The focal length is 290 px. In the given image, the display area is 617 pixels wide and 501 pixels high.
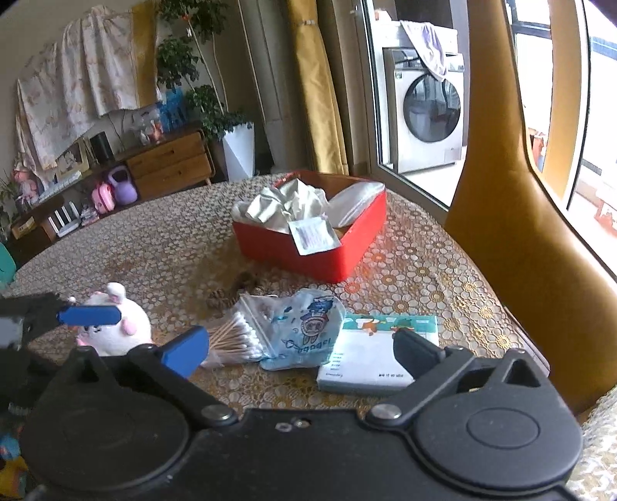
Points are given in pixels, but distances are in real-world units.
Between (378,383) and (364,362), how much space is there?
0.082ft

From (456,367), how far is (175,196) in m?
0.759

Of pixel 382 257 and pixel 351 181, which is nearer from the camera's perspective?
pixel 382 257

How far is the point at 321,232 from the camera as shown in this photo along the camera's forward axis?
0.331 m

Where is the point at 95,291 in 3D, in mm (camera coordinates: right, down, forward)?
(-397, 53, 438)

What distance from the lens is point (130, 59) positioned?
120.6 cm

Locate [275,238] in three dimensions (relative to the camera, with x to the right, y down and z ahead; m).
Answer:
(-0.037, -0.031, 0.369)

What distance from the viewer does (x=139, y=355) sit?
78 mm

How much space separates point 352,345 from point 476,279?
197 millimetres

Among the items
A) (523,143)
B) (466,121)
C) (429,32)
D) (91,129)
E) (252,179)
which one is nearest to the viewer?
(523,143)

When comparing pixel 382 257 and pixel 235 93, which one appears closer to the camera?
pixel 382 257

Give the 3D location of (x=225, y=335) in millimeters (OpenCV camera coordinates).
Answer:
(-84, 77, 292)

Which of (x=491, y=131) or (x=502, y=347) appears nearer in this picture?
(x=502, y=347)

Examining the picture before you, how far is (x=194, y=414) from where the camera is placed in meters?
0.055

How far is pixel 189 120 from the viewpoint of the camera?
5.312ft

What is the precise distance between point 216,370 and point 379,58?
1.563 meters

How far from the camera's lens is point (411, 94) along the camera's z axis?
1.378 metres

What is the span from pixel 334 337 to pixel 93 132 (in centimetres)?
213.4

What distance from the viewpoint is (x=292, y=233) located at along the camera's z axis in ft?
1.085

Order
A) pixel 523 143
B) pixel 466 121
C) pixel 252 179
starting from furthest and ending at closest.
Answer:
pixel 466 121 > pixel 252 179 > pixel 523 143

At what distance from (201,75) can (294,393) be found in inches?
71.81

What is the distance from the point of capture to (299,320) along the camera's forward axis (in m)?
0.303

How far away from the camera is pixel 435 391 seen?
0.204 ft
